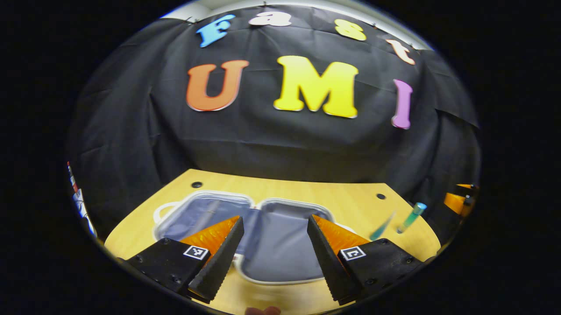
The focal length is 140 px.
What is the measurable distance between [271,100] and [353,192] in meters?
0.526

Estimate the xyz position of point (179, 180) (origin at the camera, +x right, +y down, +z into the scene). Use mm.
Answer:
(-419, 99, 462)

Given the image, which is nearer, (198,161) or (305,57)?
(305,57)

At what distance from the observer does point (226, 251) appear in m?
0.077

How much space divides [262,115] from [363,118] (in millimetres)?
404

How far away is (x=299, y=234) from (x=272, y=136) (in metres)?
0.388

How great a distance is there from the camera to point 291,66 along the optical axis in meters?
0.418

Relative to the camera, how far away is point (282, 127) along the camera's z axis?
1.652 ft

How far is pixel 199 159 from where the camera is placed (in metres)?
0.576

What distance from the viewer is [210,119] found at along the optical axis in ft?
1.667

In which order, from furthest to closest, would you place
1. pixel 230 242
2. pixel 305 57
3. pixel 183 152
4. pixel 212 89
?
pixel 183 152 > pixel 212 89 > pixel 305 57 > pixel 230 242

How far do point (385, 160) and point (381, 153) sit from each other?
0.178 feet

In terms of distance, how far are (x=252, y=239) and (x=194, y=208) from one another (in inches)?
6.80

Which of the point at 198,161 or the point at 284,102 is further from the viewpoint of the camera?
the point at 198,161

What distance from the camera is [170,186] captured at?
402 mm

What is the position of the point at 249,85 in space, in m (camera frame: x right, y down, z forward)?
(-0.117, -0.322, 0.458)

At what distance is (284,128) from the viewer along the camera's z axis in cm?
50.5

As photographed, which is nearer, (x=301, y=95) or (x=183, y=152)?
(x=301, y=95)

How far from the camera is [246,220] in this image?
10.25 inches

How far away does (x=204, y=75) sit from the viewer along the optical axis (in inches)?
17.44

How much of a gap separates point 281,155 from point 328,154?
18.5 cm

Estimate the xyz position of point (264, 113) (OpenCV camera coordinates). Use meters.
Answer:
(-0.056, -0.193, 0.491)

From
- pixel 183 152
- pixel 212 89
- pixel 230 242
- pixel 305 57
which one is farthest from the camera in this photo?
pixel 183 152
